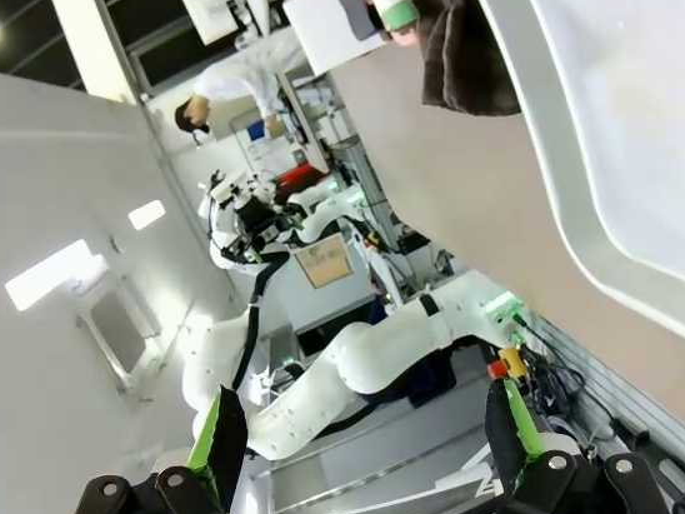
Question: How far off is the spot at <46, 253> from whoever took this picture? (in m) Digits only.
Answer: 2.5

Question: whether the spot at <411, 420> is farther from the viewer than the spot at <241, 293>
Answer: No.

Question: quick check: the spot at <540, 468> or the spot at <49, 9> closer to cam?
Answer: spot at <540, 468>

